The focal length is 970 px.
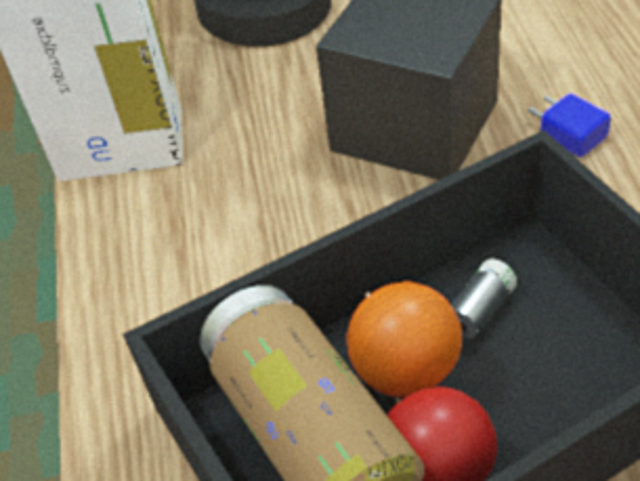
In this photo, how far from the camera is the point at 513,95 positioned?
788mm

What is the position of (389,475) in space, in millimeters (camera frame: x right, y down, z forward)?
(32, 112, 456)

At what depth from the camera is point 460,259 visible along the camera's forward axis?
0.67m

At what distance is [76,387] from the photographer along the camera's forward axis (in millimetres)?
632

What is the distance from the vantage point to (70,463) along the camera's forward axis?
59.3 cm

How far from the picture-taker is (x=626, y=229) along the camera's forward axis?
23.22 inches

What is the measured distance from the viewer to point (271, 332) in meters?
0.52

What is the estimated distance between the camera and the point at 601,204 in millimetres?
604

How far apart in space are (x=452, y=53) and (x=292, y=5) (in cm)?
21.3

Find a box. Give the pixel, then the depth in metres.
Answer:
(410, 72), 0.669 metres

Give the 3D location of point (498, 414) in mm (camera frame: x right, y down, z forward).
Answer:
(108, 106, 578)

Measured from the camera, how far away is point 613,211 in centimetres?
59.4
